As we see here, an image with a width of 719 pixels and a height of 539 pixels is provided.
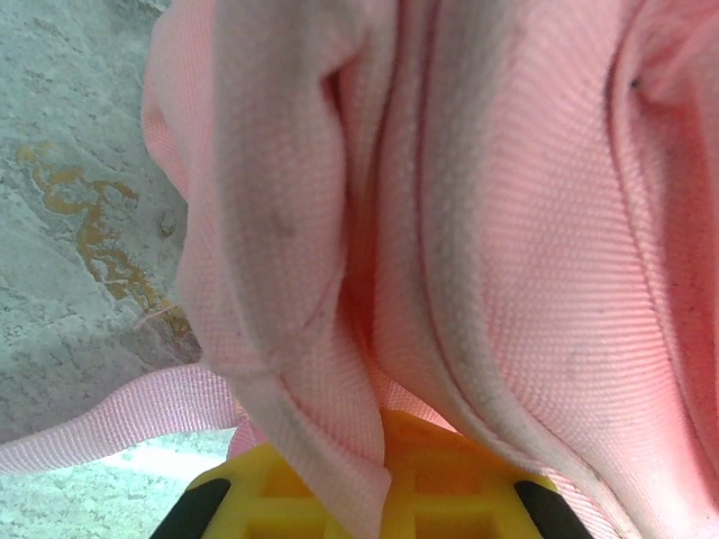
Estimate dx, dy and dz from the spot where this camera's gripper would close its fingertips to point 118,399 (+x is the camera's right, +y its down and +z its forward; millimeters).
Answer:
(-69, 0, 27)

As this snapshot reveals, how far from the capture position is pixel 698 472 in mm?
80

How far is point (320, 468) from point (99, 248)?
3.74 inches

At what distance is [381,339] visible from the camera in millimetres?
64

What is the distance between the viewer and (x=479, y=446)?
0.07 m

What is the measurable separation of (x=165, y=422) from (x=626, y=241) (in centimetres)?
12.8

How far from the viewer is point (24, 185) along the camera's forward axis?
0.11 meters

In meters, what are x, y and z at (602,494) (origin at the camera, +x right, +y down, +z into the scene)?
(0.040, 0.038, 0.073)

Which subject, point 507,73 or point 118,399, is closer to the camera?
point 507,73

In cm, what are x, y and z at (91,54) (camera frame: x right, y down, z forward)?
(-6.9, -5.4, 11.0)

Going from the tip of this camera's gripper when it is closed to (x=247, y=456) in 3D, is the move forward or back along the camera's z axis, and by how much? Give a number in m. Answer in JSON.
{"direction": "back", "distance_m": 0.022}

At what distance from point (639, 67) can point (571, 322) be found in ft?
0.12

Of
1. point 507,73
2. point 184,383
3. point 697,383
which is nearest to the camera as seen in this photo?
point 507,73

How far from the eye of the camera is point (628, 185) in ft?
0.20

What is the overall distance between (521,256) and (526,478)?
0.03 m

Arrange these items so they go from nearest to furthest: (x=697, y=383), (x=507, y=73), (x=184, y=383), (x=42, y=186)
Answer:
1. (x=507, y=73)
2. (x=697, y=383)
3. (x=42, y=186)
4. (x=184, y=383)

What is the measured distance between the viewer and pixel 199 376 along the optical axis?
129mm

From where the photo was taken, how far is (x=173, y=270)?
12.8cm

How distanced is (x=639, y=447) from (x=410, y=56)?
70 mm

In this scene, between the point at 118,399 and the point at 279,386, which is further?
the point at 118,399

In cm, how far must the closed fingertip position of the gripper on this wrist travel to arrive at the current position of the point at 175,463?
7.9

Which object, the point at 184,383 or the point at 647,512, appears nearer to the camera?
the point at 647,512

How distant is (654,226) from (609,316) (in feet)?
0.05

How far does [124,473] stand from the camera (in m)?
0.13

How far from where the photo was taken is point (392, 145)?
0.05 meters

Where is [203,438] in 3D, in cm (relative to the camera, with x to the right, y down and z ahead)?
(-5.1, 5.4, 14.0)

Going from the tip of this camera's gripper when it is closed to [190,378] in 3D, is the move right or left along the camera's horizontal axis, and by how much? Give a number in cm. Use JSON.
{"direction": "left", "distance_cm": 5.3}
